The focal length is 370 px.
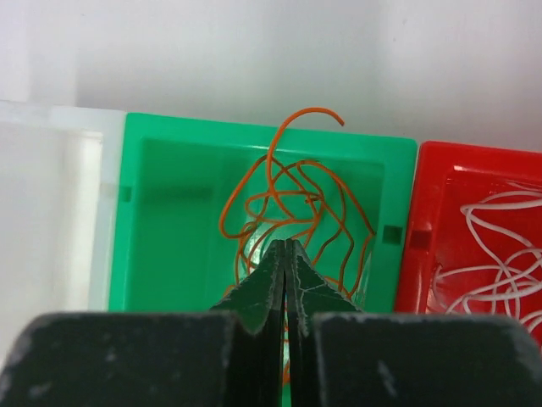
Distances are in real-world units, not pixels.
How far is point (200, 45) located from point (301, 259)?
0.584 feet

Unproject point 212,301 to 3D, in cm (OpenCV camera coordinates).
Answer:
(-3.6, 6.0, 22.6)

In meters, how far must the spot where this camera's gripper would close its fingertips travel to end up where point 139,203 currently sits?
0.067

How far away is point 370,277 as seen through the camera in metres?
0.136

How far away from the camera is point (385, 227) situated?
133 millimetres

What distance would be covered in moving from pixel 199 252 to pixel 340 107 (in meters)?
0.116

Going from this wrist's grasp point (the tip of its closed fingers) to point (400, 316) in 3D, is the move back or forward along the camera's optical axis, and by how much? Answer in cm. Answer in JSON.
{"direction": "back", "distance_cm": 11.6}

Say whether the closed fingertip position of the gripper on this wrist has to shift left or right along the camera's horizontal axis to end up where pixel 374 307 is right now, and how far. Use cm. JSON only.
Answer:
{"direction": "right", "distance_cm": 3.3}

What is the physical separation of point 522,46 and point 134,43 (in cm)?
23.5

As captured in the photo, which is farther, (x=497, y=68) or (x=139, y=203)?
(x=497, y=68)

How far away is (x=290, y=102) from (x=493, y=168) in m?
0.127

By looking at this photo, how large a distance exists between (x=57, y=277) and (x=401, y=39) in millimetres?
281

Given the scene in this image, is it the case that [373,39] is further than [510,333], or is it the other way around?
[373,39]

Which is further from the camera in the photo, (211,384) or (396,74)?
(396,74)

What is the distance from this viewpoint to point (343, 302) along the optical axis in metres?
0.084

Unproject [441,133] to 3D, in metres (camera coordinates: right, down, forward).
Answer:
(0.094, -0.038, 0.196)

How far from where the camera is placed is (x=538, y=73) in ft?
0.596

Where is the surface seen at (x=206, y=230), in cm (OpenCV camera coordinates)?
(-3.7, 1.6, 21.5)

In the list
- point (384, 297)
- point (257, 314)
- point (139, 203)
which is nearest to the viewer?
point (257, 314)

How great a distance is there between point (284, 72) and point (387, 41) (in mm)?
62

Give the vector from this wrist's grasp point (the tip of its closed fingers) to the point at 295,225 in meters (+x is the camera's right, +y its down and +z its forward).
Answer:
(0.009, -0.004, 0.064)

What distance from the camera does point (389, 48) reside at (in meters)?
0.203

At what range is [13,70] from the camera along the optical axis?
281 millimetres

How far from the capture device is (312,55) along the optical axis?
0.708 feet

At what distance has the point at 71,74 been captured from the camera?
26.6cm

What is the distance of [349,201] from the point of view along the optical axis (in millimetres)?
204

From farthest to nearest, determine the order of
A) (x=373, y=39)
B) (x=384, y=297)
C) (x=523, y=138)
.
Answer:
(x=373, y=39) → (x=523, y=138) → (x=384, y=297)
